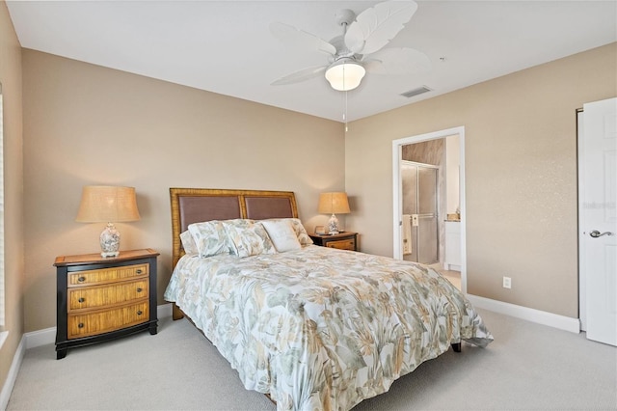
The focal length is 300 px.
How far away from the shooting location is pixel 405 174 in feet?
17.6

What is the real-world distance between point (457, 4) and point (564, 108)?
1770 millimetres

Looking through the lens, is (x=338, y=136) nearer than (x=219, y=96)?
No

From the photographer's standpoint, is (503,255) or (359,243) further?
(359,243)

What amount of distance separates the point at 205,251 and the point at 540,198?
3.49 metres

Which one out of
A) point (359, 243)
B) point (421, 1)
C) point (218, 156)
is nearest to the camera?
point (421, 1)

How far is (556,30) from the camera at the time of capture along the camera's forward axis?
2529 mm

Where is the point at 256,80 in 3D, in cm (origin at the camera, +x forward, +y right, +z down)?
(351, -59, -144)

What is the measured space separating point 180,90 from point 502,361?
418 centimetres

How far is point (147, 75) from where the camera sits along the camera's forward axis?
337 centimetres

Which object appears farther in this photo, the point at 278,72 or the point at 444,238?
the point at 444,238

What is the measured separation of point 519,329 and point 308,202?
3.05 meters

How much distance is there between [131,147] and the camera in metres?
3.30

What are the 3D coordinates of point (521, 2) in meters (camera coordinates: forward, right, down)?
(2.18, 1.52, -1.45)

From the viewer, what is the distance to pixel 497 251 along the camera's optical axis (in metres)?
3.51

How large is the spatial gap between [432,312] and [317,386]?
114cm

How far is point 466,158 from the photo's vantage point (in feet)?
12.4

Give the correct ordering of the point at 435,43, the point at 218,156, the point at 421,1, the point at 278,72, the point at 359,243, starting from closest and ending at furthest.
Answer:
the point at 421,1
the point at 435,43
the point at 278,72
the point at 218,156
the point at 359,243

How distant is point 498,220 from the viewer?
3.50m

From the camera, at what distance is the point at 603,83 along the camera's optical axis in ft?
9.22

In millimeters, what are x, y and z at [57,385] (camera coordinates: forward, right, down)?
(2145, -1766, 1265)

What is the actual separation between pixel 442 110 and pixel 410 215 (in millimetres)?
2042

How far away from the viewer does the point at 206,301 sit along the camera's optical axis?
97.4 inches
